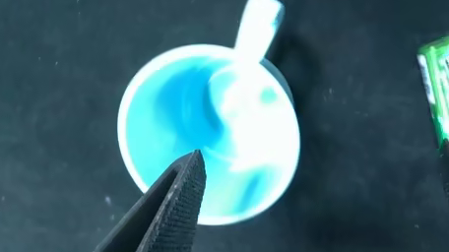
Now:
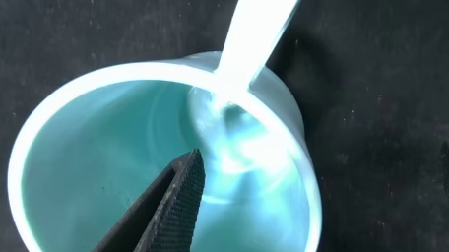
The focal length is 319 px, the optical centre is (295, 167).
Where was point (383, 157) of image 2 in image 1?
[356, 125]
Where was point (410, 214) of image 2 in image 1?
[381, 170]
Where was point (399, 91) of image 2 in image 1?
[364, 73]
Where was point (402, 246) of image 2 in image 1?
[378, 198]
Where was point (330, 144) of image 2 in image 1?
[315, 116]
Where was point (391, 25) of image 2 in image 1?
[354, 25]
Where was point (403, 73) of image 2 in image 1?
[365, 59]
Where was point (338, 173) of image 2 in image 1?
[323, 139]
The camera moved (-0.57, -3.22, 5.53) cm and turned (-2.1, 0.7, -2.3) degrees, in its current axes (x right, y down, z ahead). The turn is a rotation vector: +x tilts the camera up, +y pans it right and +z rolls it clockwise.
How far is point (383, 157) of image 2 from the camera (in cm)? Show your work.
Match in image 1: (356, 125)
Lens distortion: small
With the camera's turn undone = (356, 125) rotated by (2.1, -0.7, 2.3) degrees = (354, 116)
Shift in y = 116 − 157 = -41 px
Pixels from centre = 116 − 167 = -51 px
Depth = (focal length × move down − pixels from centre × move ahead) ÷ shift = (319 × (-3.22) − (-51) × 5.53) ÷ (-41) = (-1027.18 − (-282.03)) ÷ (-41) = -745.15 ÷ (-41) = 18.2 cm
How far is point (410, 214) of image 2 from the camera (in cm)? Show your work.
Match in image 1: (381, 170)
Lens distortion: small
With the camera's turn undone = (381, 170) rotated by (2.1, -0.7, 2.3) degrees = (377, 162)
Shift in y = 162 − 214 = -52 px
Pixels from centre = 162 − 167 = -5 px
Depth = (focal length × move down − pixels from centre × move ahead) ÷ shift = (319 × (-3.22) − (-5) × 5.53) ÷ (-52) = (-1027.18 − (-27.65)) ÷ (-52) = -999.53 ÷ (-52) = 19.2 cm
